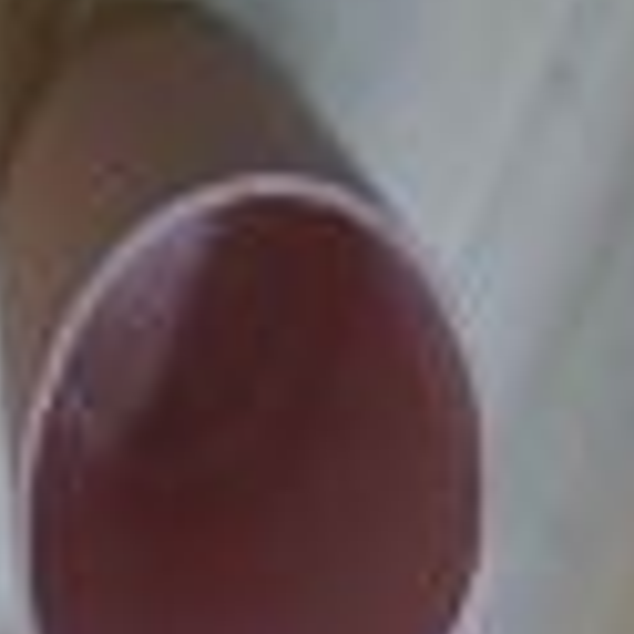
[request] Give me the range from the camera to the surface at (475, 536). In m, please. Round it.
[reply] 0.21m
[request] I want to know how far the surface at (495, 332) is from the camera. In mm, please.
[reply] 307mm
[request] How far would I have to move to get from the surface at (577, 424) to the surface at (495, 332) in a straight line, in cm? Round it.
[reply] 3cm
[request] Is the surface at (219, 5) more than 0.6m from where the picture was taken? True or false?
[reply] False
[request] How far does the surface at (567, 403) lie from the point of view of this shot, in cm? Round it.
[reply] 31cm
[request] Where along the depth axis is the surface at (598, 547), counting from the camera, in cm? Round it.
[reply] 32cm
